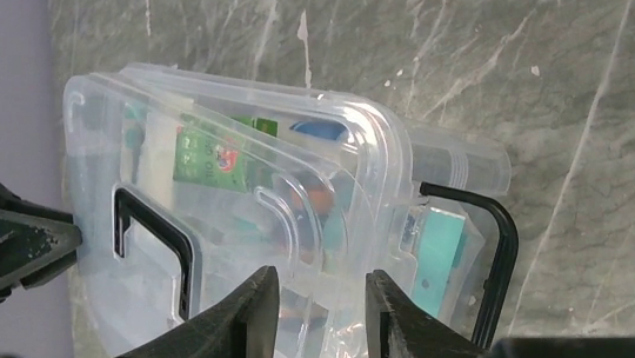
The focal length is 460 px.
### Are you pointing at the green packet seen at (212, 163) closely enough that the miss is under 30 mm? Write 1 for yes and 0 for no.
0

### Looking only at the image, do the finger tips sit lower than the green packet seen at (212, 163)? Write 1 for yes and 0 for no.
1.

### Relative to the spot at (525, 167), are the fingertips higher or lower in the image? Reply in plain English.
In the image, the fingertips appear lower than the spot at (525, 167).

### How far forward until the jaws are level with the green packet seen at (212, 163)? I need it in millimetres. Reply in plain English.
Ignoring sideways offset, the green packet seen at (212, 163) is ahead of the fingertips along the gripper's pointing direction by 75 mm.

